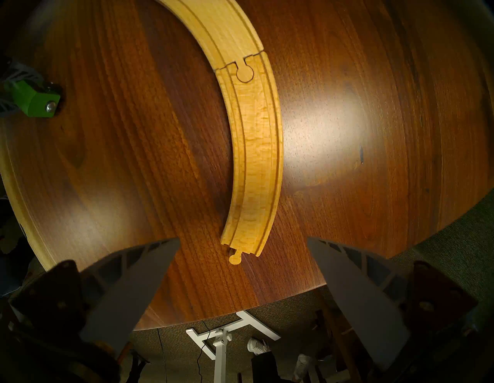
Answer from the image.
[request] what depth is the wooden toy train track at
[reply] 12.4 cm
